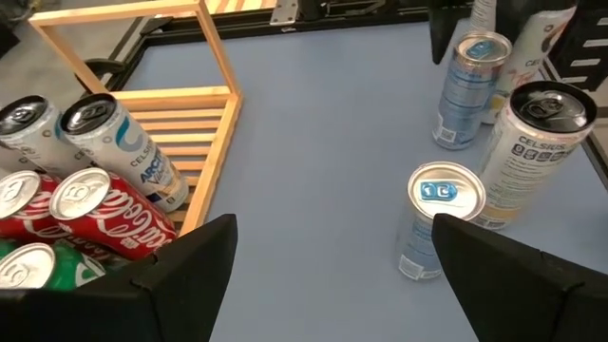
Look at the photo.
Query: How far left or right should I steer the arm to line up with the black-topped can at (x=547, y=115)?
Options: 6.5 inches left | 6.5 inches right
Result: 6.5 inches right
Query: Does reaching the red cola can at (x=28, y=223) mean moving the hand left or right?
Options: right | left
Result: left
Query: Is the red Coca-Cola can at (x=100, y=209) found on the right side of the jaws from the camera's view?
Options: No | Yes
Result: No
Query: In the camera's picture, would you move the gripper up or down to point at the black-topped can at (x=547, y=115)?
Options: up | down
Result: up
Query: The silver can at (x=446, y=191) within 8 inches of the fingers' ends?
Options: Yes | No
Result: Yes
